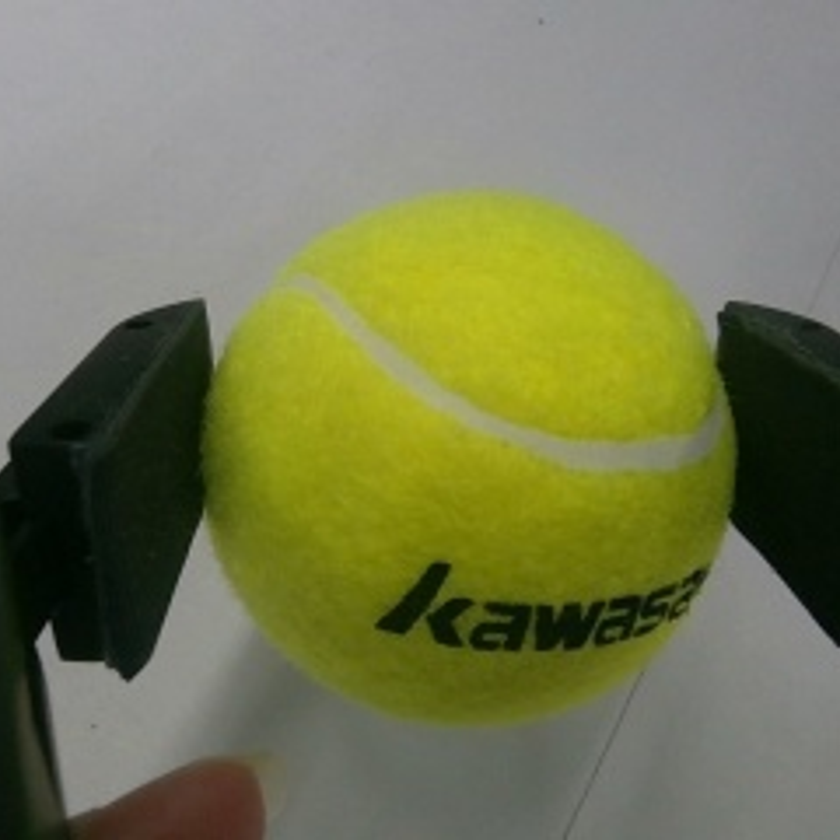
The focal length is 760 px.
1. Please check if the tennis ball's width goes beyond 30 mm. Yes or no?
yes
